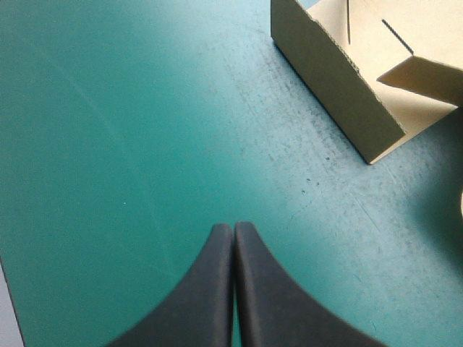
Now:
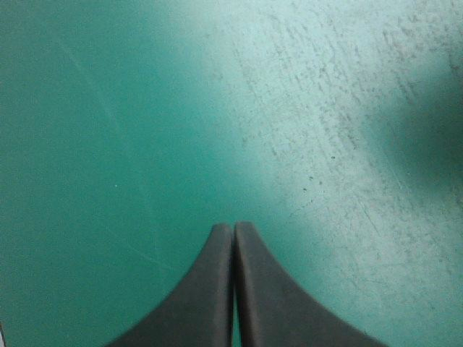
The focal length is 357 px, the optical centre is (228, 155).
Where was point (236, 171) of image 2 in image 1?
[237, 179]
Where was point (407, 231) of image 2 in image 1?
[405, 223]
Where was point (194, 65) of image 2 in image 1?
[189, 82]
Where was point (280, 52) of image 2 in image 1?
[269, 63]
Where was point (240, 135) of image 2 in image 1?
[237, 144]
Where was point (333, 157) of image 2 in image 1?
[327, 158]
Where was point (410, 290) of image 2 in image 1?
[413, 280]
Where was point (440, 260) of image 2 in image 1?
[440, 249]
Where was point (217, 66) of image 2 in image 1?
[211, 82]
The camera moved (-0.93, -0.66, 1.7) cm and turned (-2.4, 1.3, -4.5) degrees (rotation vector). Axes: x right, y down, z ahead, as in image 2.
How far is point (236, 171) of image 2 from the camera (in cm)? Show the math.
Same point in image 1: (237, 179)
Lens distortion: small
With the camera's turn undone = (237, 179) rotated by (2.4, -1.3, 4.5) degrees = (228, 164)
Shift in x = 228 − 236 = -8 px, too small to triangulate
Depth ≈ 37.1 cm
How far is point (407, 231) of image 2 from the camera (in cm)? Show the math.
Same point in image 1: (405, 223)
Lens distortion: small
With the camera's turn undone = (405, 223) rotated by (2.4, -1.3, 4.5) degrees = (389, 220)
Shift in x = 389 − 407 = -18 px
Pixels from centre = 389 − 228 = 161 px
Depth = (focal length × move right − pixels from centre × move ahead) / shift = (357 × (-0.93) − 161 × 1.7) / (-18) = (-332.01 − 273.7) / (-18) = -605.71 / (-18) = 33.7 cm
